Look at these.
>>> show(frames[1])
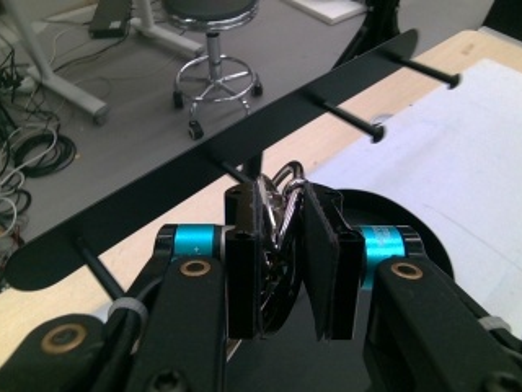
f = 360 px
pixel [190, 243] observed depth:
0.085 meters.
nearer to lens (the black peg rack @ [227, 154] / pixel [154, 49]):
The black peg rack @ [227, 154].
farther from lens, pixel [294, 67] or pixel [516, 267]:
Pixel [294, 67].
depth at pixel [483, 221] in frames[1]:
0.368 meters.
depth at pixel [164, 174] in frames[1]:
0.143 meters.
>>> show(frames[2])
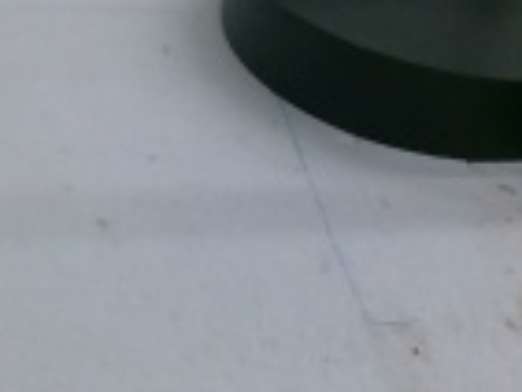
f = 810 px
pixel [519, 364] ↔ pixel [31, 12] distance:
0.202 meters.
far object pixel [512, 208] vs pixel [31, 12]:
Pixel [31, 12].
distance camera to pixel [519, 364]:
0.195 meters.
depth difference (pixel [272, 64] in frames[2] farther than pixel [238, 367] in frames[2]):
0.082 meters.
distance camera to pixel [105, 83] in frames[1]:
1.632 meters.
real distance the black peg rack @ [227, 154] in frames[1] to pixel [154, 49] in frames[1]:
1.909 meters.
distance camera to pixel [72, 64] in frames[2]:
0.266 meters.
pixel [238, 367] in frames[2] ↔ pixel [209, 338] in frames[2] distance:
0.011 meters.
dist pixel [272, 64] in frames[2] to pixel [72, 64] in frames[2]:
0.066 meters.
